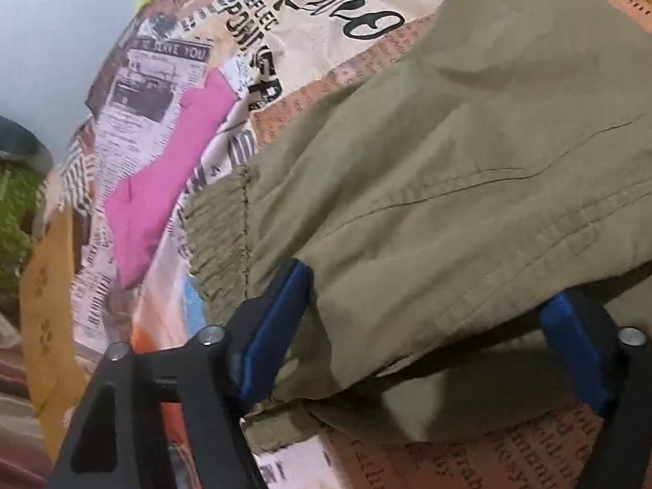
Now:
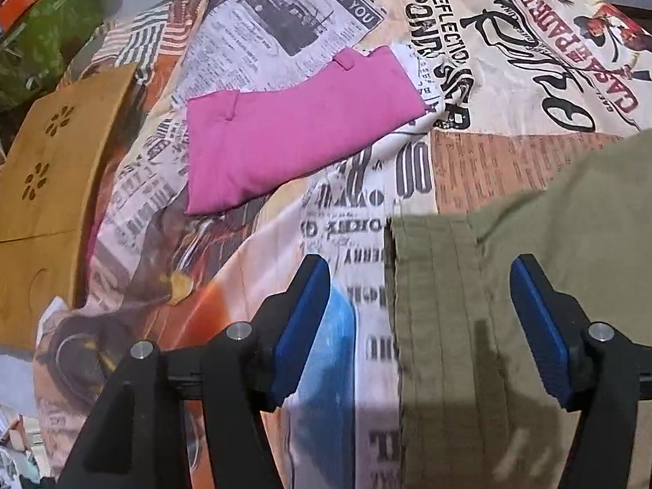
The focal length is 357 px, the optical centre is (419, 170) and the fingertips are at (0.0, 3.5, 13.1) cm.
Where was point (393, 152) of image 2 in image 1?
[222, 152]
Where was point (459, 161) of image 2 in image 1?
[278, 128]
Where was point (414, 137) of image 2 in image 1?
[233, 130]
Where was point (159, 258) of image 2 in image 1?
[119, 333]
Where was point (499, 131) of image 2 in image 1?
[310, 79]
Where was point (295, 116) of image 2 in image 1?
[165, 168]
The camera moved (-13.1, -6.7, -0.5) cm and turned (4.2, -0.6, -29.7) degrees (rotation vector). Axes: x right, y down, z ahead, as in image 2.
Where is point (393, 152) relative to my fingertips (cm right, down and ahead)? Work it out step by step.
Same point in image 1: (222, 152)
Lens distortion: too large to triangulate
Depth by eye ≈ 30.3 cm
Right of the camera = (x - centre x) · depth / focal length = (393 - 419) · 30.3 / 357 = -2.2 cm
Down from the camera = (y - centre y) · depth / focal length = (152 - 170) · 30.3 / 357 = -1.5 cm
From the fingertips = (right, down, depth) - fingertips = (-2.2, -1.5, 30.3) - (0.0, 3.5, 13.1) = (-2.2, -5.0, 17.2) cm
Between the fingers? no
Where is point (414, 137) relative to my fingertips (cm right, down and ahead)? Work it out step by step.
Same point in image 1: (233, 130)
Lens distortion: too large to triangulate
Depth by eye ≈ 31.1 cm
Right of the camera = (x - centre x) · depth / focal length = (414 - 419) · 31.1 / 357 = -0.4 cm
Down from the camera = (y - centre y) · depth / focal length = (137 - 170) · 31.1 / 357 = -2.9 cm
From the fingertips = (right, down, depth) - fingertips = (-0.4, -2.9, 31.1) - (0.0, 3.5, 13.1) = (-0.4, -6.4, 18.0) cm
Between the fingers? no
